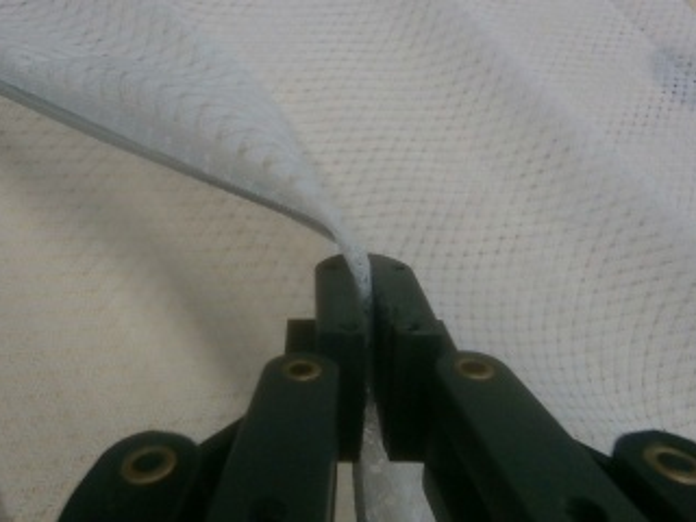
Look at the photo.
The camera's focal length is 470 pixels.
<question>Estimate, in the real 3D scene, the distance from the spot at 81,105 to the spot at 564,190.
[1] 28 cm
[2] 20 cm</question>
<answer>[2]</answer>
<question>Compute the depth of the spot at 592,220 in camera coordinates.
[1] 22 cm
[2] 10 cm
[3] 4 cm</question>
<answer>[1]</answer>
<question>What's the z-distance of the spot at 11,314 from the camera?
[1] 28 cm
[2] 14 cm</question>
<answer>[2]</answer>
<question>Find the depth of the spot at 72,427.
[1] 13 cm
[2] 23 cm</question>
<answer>[1]</answer>
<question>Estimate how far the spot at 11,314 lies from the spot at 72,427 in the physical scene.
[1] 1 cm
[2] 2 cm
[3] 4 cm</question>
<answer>[3]</answer>
